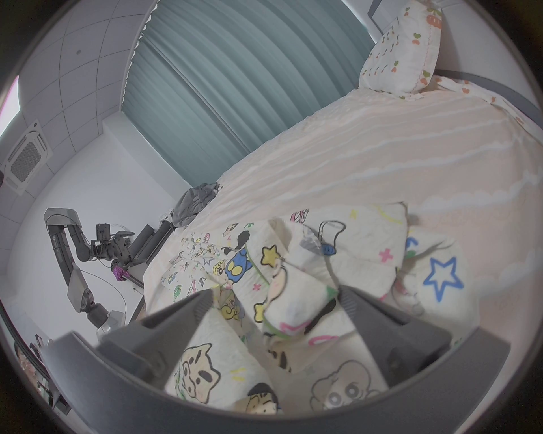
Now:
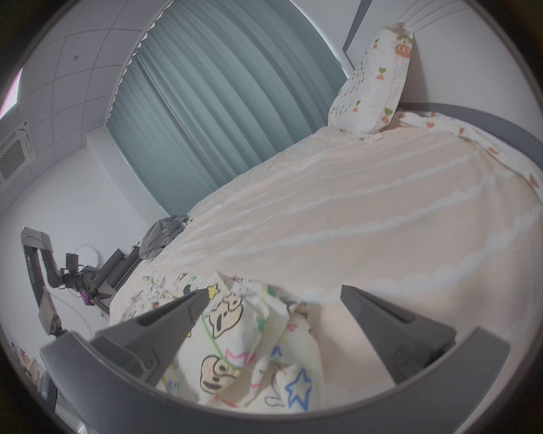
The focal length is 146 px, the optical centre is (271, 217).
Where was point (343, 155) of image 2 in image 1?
[388, 110]
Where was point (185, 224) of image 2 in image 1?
[216, 190]
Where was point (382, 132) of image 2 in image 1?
[421, 92]
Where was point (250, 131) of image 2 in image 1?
[275, 97]
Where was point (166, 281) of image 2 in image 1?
[210, 237]
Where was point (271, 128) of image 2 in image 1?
[296, 93]
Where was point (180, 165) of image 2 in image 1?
[203, 138]
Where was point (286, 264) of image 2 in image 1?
[364, 192]
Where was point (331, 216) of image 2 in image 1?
[397, 153]
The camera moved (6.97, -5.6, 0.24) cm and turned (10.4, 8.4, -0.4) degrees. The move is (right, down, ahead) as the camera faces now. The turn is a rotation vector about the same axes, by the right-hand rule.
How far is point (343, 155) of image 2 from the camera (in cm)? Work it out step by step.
Same point in image 1: (388, 110)
Lens distortion: too large to triangulate
Depth ≈ 33.2 cm
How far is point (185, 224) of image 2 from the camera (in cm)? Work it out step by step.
Same point in image 1: (216, 190)
Lens distortion: too large to triangulate
Depth ≈ 88.5 cm
